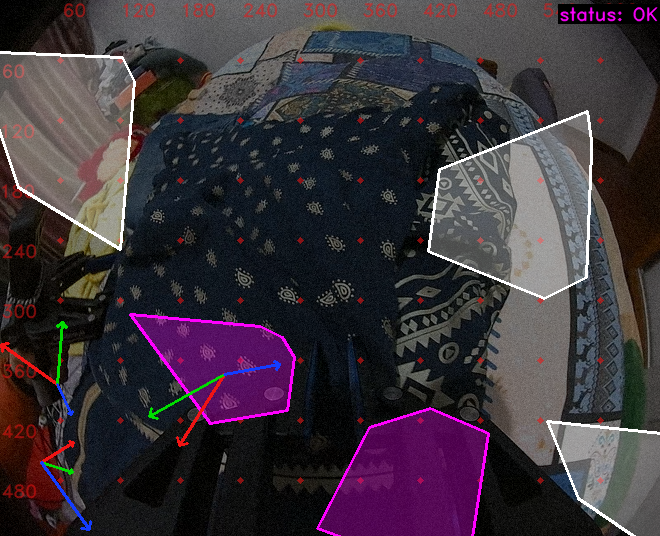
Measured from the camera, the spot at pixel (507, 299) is 13.3 cm away.
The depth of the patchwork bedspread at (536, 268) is 13.5 cm.
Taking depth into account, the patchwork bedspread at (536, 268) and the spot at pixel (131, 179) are 61.7 cm apart.
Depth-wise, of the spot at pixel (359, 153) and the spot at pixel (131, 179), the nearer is the spot at pixel (359, 153).
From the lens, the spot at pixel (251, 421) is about 6.3 cm away.
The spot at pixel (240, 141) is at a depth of 21.3 cm.
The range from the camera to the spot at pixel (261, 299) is 14.1 cm.
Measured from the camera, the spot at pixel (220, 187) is 19.4 cm away.
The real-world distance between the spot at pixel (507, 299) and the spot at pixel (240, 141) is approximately 26.4 cm.
